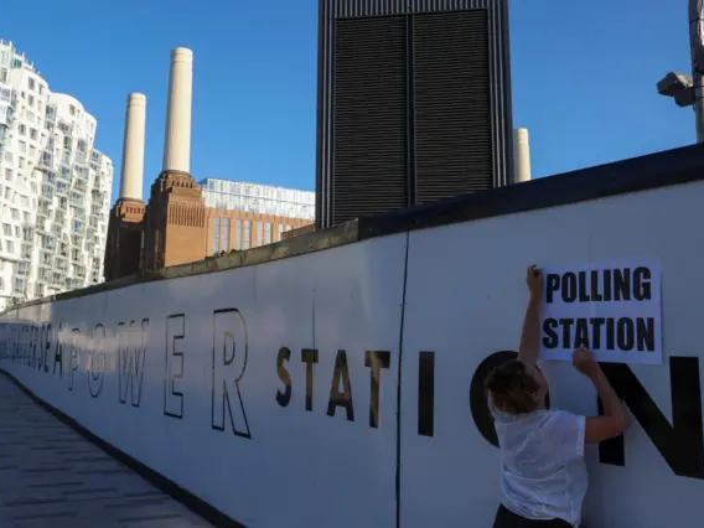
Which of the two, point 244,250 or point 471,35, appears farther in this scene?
point 471,35

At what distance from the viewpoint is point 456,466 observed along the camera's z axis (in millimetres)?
3204

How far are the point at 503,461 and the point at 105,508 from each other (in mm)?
4753

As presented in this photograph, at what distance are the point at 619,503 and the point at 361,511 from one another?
1.70 m

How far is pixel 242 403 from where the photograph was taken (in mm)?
5366

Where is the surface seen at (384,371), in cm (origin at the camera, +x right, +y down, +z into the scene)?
(18, 60, 373)

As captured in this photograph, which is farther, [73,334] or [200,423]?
[73,334]

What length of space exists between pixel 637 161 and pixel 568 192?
32cm

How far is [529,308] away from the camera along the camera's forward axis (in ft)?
9.19

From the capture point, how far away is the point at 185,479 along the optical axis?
6394 mm

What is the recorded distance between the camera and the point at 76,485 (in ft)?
23.0

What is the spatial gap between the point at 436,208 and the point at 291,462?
2.17 m

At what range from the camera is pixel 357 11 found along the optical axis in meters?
9.02

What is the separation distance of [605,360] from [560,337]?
217mm

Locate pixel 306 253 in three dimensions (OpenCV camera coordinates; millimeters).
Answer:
(-311, -73, 4608)

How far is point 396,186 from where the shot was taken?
8574 millimetres

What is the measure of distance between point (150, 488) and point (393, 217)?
473cm

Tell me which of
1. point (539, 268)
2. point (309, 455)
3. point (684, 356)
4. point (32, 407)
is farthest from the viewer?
point (32, 407)

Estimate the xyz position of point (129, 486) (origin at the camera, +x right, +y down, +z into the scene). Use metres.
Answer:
(-2.35, 2.35, 7.07)

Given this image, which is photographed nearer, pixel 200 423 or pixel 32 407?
pixel 200 423

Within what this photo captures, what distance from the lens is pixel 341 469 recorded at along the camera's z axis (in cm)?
402

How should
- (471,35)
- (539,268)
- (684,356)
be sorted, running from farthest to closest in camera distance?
(471,35) > (539,268) > (684,356)

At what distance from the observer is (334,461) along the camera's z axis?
13.5 ft
